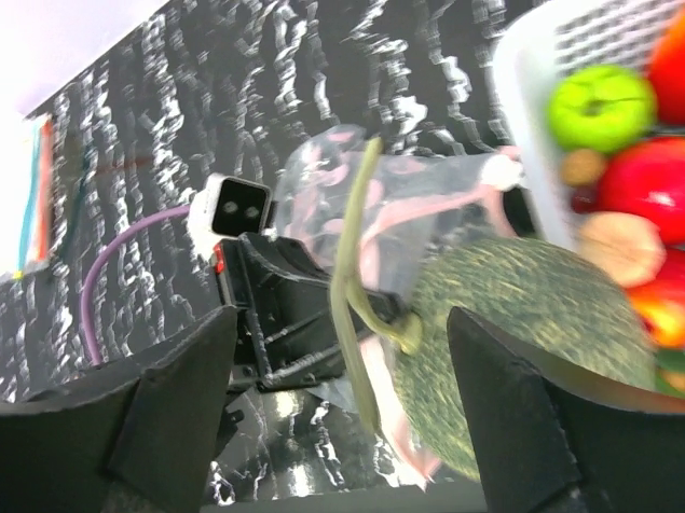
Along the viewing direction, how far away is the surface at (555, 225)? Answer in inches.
~10in
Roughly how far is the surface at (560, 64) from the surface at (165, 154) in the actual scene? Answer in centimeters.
~50cm
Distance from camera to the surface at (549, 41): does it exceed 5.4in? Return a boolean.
true
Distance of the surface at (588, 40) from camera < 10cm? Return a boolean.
false
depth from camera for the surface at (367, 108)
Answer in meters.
~0.46m
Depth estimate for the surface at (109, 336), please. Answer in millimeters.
~606mm
